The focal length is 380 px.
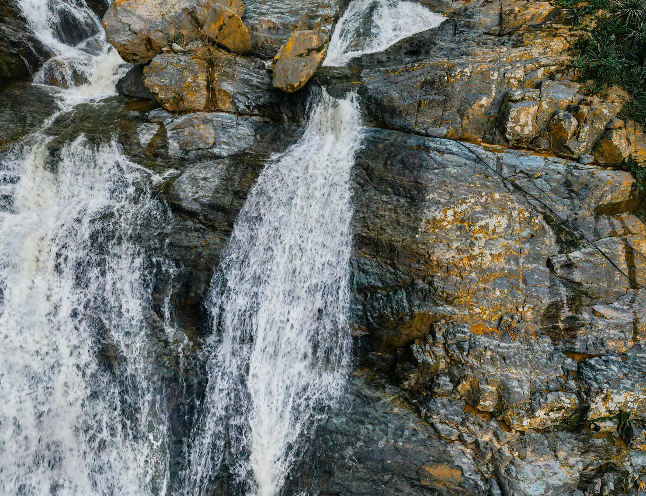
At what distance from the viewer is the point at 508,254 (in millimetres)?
6765

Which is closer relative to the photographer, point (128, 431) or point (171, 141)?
point (128, 431)

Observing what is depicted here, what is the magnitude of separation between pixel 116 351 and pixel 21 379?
1.54 meters

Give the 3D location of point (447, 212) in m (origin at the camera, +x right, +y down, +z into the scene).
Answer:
(2.21, -0.62, 7.03)

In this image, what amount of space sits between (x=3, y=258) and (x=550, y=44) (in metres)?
11.9

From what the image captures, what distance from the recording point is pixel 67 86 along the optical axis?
10.1 m

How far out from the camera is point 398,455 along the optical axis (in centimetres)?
565

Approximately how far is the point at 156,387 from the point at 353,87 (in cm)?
777

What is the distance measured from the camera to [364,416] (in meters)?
6.04

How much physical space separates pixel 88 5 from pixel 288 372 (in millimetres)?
13715

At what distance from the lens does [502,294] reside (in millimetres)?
6522

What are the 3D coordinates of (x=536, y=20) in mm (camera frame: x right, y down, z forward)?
(5012, -5372, 9656)

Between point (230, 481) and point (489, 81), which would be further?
point (489, 81)

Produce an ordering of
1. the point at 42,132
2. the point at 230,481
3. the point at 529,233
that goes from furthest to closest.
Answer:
the point at 42,132 > the point at 529,233 > the point at 230,481

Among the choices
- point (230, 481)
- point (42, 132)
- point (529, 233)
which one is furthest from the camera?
point (42, 132)

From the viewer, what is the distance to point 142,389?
6.31m

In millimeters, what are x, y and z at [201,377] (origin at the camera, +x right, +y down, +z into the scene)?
(-2169, 2306, 6476)

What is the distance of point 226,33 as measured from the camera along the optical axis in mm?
9773

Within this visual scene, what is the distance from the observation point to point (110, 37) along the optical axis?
9.36m

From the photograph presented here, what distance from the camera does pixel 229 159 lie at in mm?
8225

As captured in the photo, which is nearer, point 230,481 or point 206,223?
point 230,481

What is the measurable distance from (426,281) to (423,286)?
0.10m

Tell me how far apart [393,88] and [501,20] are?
3.88 m
